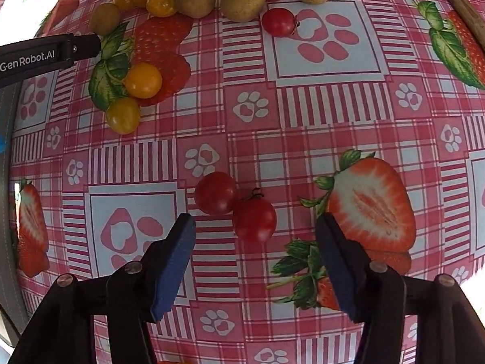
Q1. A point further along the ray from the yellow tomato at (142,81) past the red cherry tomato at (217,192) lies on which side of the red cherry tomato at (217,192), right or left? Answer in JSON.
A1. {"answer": "right"}

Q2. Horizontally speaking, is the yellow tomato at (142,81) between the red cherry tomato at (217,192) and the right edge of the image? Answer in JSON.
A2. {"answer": "no"}

